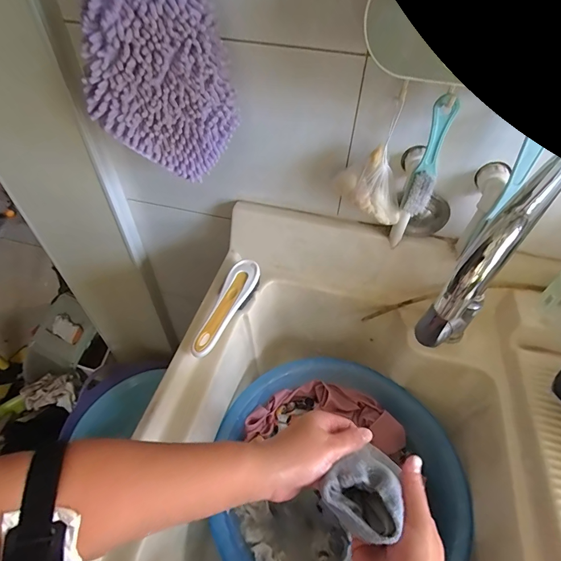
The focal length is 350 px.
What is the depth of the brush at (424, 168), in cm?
48.5
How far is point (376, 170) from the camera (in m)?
0.449
